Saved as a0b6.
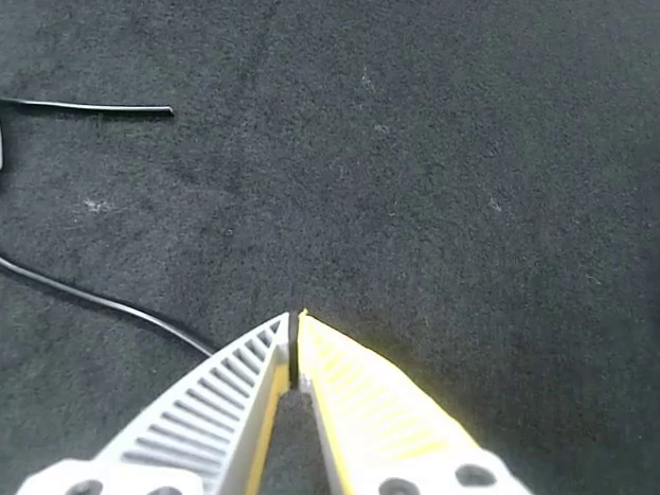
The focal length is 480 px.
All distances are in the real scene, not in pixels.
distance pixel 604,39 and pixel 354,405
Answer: About 281 millimetres, straight-line.
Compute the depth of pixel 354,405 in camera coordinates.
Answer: Pixel 354,405 sits about 98 millimetres away.
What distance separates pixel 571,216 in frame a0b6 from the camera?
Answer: I'd estimate 219 millimetres.
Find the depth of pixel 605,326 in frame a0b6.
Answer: Looks like 197 millimetres.
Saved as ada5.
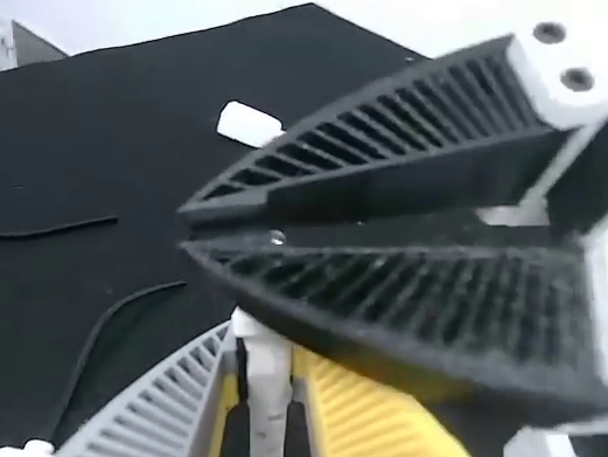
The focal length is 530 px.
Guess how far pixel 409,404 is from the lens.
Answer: Its depth is about 94 millimetres.
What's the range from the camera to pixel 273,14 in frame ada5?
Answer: The depth is 688 millimetres.
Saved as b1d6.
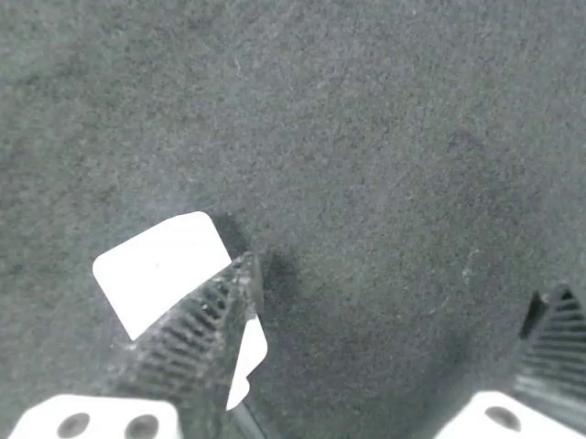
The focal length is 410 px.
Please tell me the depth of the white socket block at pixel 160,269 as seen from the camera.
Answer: It's 125 millimetres away.
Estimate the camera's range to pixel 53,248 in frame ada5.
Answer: 330 millimetres.
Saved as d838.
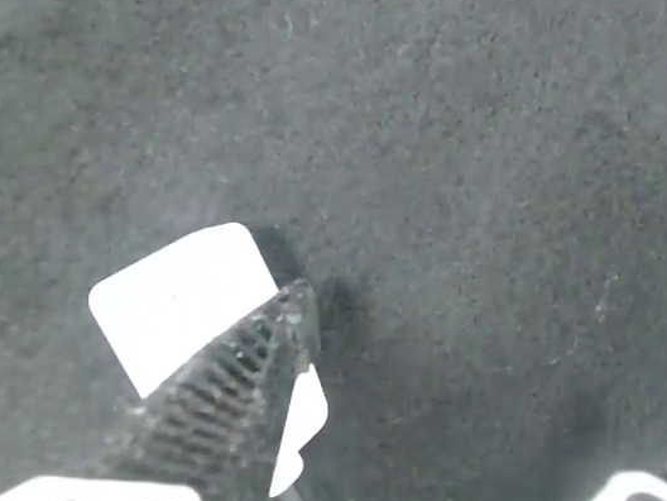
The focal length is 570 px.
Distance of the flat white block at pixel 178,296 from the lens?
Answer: It's 124 millimetres away.
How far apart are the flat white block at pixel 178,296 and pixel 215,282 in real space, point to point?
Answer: Roughly 8 millimetres.
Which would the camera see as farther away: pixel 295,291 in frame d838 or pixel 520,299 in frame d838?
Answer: Pixel 520,299 in frame d838 is further away.
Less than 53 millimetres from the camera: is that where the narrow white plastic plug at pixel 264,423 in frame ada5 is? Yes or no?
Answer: No.
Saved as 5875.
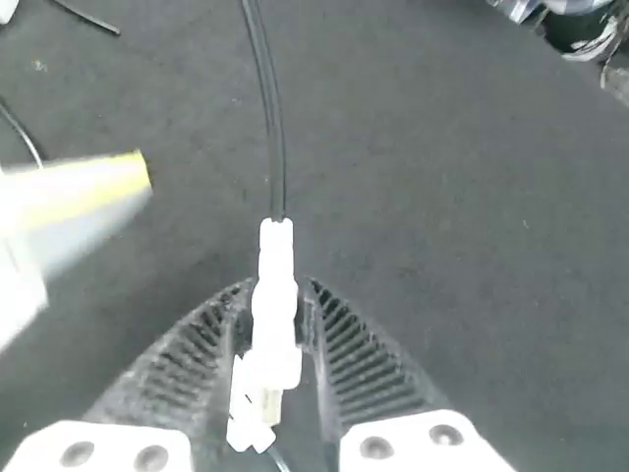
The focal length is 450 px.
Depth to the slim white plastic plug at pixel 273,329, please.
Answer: Somewhere near 121 millimetres.
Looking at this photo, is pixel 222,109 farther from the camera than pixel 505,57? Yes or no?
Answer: No.
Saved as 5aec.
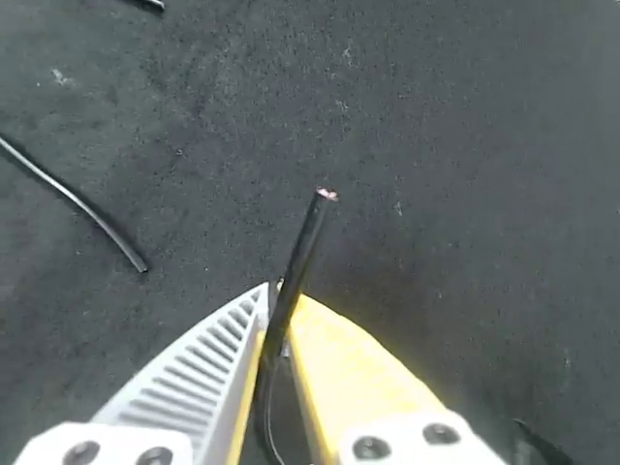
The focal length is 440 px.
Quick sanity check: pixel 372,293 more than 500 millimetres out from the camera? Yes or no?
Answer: No.
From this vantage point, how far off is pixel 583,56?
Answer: That's 317 millimetres.
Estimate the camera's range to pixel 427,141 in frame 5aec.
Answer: Roughly 250 millimetres.
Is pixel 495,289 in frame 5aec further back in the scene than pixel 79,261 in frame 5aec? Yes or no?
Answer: Yes.
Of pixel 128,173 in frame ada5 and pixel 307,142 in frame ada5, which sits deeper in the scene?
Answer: I think pixel 128,173 in frame ada5.
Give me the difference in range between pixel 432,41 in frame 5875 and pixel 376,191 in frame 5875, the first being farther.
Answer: I'd say 59 millimetres.
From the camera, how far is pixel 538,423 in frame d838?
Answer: The camera is 145 millimetres from pixel 538,423 in frame d838.
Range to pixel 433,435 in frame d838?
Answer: Somewhere near 142 millimetres.
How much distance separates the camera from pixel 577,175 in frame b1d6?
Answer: It's 147 millimetres away.
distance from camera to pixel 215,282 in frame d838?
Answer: Depth: 126 millimetres.
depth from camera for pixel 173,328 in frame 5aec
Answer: That's 184 millimetres.
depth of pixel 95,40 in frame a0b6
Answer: Its depth is about 229 millimetres.
